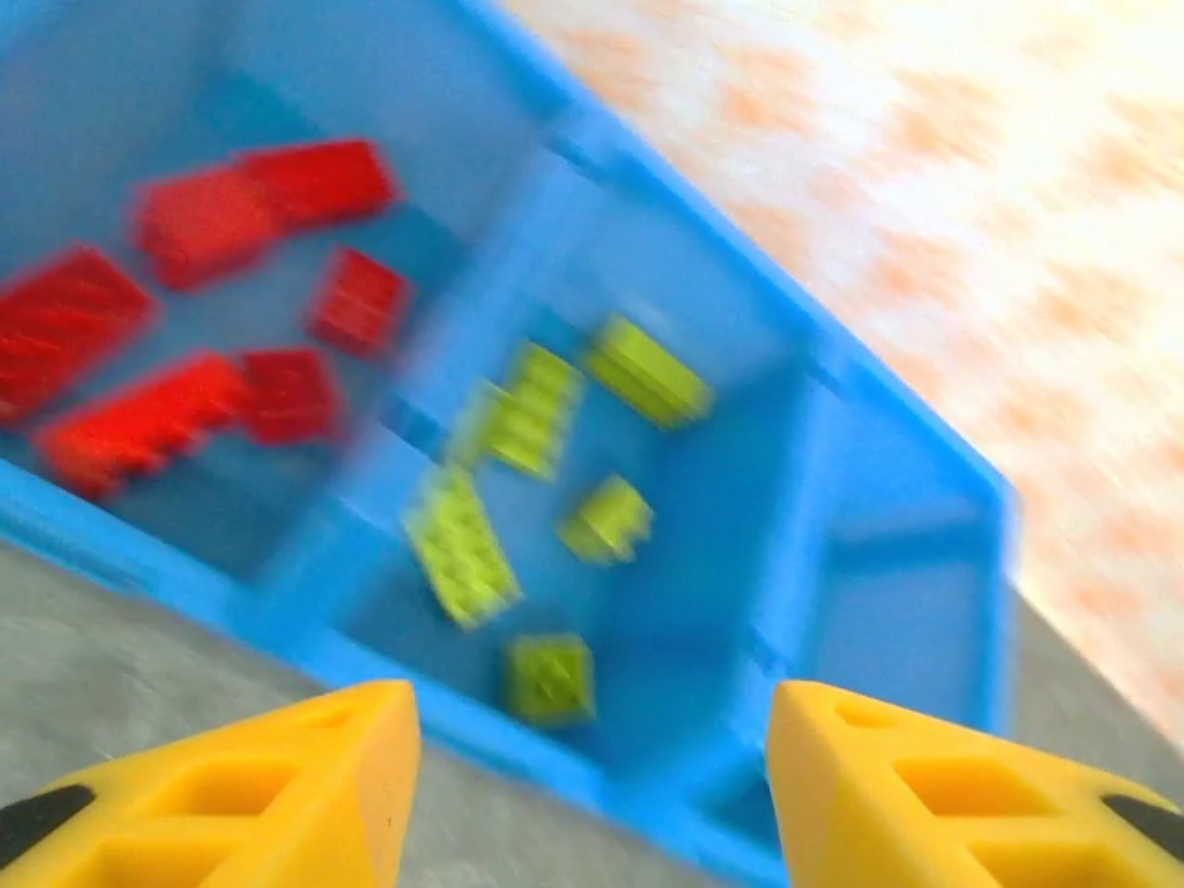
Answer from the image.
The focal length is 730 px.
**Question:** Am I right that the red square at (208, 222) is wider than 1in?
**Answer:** Yes

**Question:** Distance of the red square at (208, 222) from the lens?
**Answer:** Measured from the camera, the red square at (208, 222) is 27.5cm away.

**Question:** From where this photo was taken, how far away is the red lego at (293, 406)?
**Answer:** The depth of the red lego at (293, 406) is 28.8cm.

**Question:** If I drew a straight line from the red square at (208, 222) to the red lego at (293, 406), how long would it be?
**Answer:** As the crow flies, the red square at (208, 222) to the red lego at (293, 406) is 7.6cm.

